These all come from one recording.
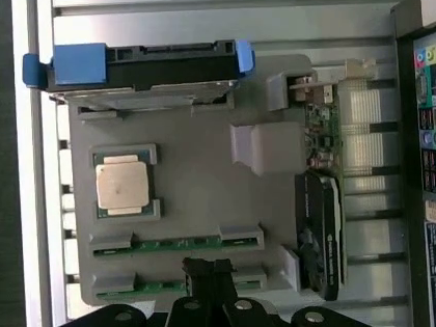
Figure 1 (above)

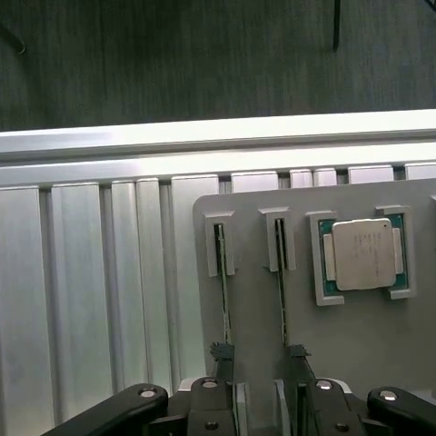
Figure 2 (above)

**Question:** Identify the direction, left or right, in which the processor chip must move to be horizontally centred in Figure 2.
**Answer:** left

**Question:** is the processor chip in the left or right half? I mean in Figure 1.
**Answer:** left

